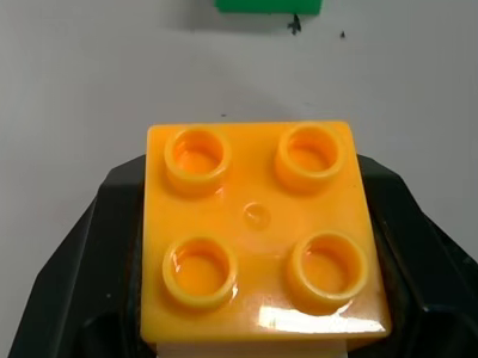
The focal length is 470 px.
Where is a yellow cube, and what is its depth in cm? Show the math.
Pixel: (262, 272)
Endpoints: (143, 245), (372, 241)
Apparent size = √((372 - 143)² + (245 - 241)²) = 229 px
True size ≈ 3.4 cm
Depth = focal length × true size / apparent size = 470 × 3.4 / 229 = 7.0 cm
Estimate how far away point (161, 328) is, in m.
0.064
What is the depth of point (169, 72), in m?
0.139
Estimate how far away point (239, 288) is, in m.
0.066
